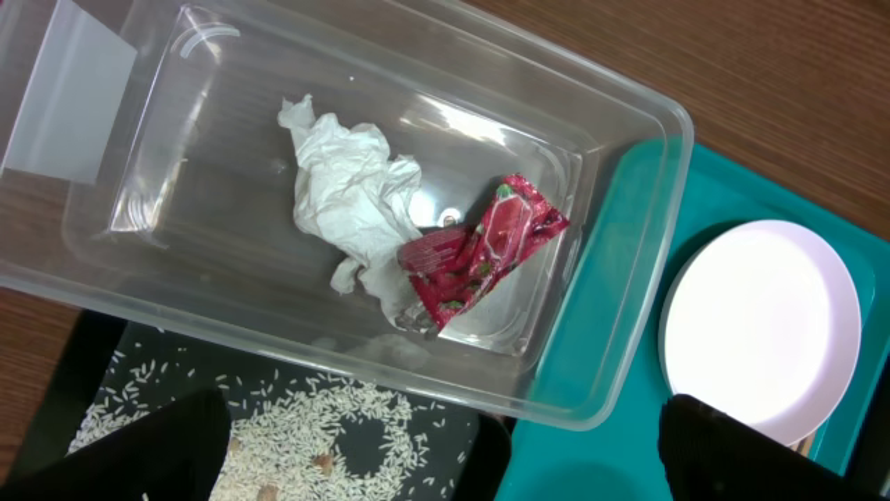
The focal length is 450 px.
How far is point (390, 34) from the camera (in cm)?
28.3
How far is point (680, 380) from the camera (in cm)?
36.1
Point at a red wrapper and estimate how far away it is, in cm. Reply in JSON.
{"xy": [462, 258], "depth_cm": 29.3}
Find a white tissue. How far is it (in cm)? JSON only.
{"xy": [353, 189], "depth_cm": 26.2}
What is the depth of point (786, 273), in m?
0.375
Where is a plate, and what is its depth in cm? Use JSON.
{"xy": [761, 320], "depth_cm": 37.4}
